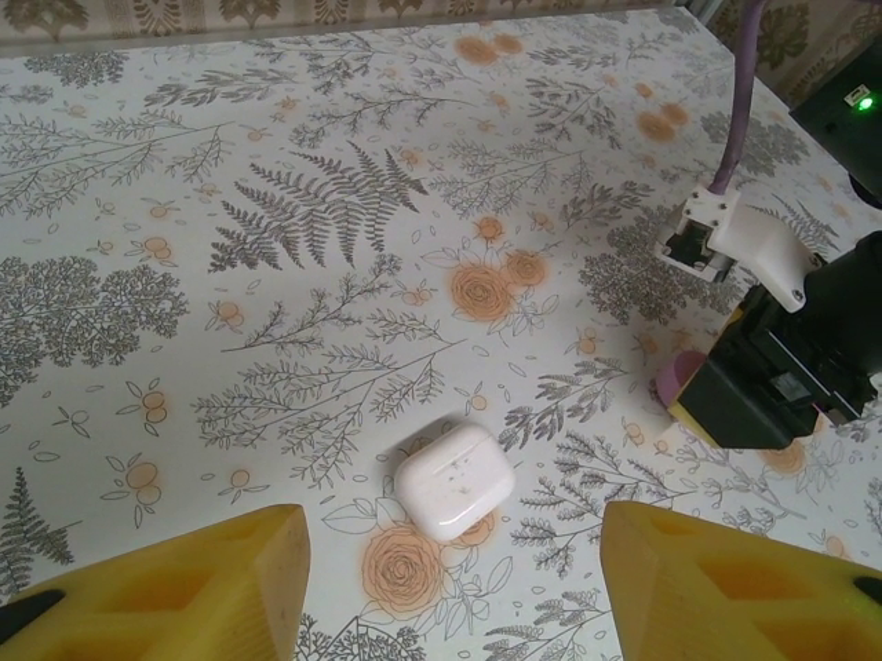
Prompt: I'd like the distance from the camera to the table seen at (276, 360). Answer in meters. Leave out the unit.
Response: 0.290

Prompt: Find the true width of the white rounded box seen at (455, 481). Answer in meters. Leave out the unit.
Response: 0.056

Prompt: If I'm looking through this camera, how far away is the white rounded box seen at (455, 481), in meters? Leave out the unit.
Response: 0.261

